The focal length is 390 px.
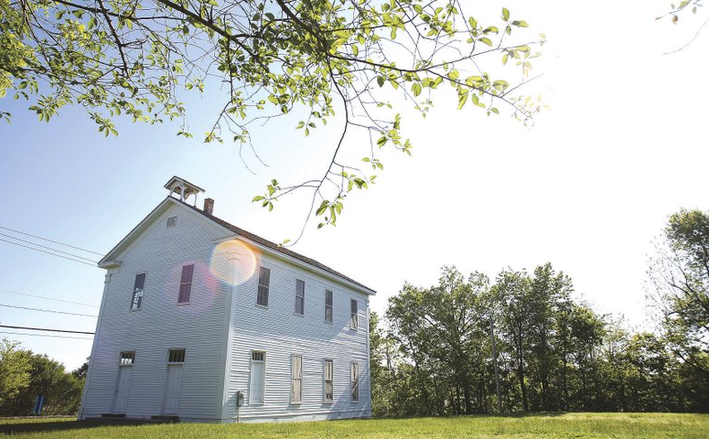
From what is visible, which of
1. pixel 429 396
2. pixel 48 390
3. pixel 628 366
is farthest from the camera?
pixel 48 390

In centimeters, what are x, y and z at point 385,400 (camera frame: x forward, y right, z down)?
(3883, 308, 1793)

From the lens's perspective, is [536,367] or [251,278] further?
[536,367]

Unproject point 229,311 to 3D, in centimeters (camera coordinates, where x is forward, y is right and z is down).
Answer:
(1420, -455, 333)

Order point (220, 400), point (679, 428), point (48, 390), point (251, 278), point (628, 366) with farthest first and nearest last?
point (48, 390) > point (628, 366) > point (251, 278) > point (220, 400) > point (679, 428)

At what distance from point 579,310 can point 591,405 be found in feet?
20.7

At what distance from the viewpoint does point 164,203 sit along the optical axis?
1752 cm

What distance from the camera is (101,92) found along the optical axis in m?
6.13

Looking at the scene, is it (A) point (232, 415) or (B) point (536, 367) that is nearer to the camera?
(A) point (232, 415)

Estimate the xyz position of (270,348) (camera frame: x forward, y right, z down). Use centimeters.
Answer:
(1564, -337, 517)

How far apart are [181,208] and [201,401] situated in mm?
8127

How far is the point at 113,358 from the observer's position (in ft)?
53.2

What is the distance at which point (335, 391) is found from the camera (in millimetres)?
18965

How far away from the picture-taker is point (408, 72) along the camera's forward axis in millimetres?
3699

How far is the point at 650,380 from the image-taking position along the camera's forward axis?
25091 mm

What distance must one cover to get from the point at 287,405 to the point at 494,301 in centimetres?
1973

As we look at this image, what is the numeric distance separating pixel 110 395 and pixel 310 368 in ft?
26.3

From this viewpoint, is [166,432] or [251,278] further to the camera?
[251,278]

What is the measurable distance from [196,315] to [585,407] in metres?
26.5

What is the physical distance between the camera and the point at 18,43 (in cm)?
583

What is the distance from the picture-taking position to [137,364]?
15.4m

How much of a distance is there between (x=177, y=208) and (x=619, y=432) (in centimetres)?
1730

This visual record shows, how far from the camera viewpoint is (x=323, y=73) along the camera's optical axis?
14.4 feet
